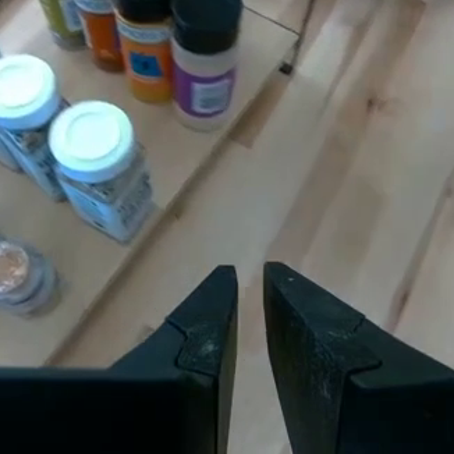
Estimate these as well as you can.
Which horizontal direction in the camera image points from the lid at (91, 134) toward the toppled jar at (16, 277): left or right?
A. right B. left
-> B. left
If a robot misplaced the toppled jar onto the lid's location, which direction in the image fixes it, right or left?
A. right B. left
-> B. left
